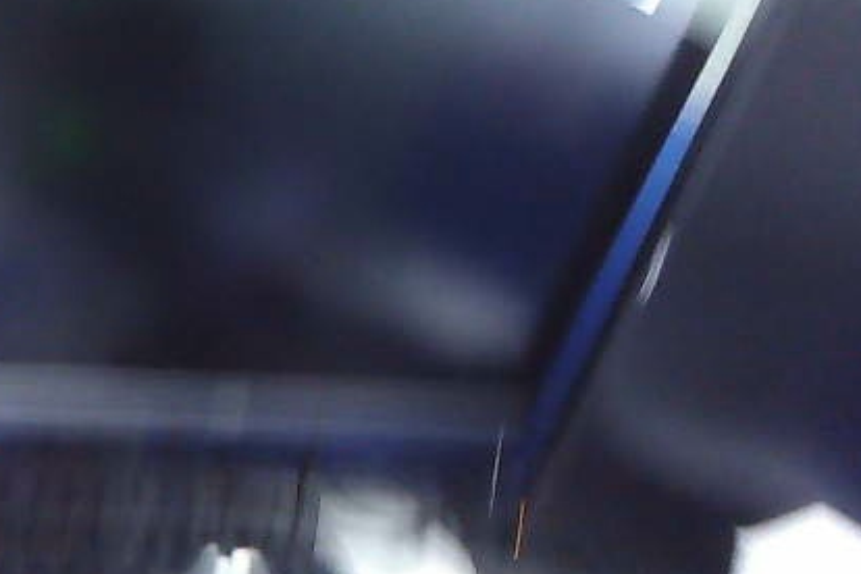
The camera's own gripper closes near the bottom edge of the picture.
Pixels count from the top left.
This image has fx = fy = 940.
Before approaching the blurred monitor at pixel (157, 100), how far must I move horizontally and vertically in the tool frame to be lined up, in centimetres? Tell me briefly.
Move 7.5 centimetres left and 10.7 centimetres down.

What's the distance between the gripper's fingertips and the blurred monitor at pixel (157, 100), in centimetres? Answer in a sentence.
The fingertips are 38.1 centimetres from the blurred monitor at pixel (157, 100).

